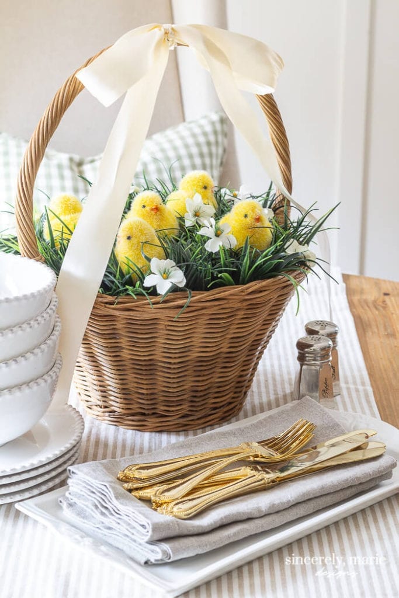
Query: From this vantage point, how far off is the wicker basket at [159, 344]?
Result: Approximately 101.1cm.
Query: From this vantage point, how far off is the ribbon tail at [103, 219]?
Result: Approximately 103.6cm.
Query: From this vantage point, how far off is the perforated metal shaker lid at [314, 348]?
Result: Approximately 108.2cm.
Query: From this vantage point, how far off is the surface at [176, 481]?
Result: Approximately 91.1cm.
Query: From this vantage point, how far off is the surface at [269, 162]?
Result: Approximately 110.4cm.
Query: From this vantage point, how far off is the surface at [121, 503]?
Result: Approximately 87.6cm.
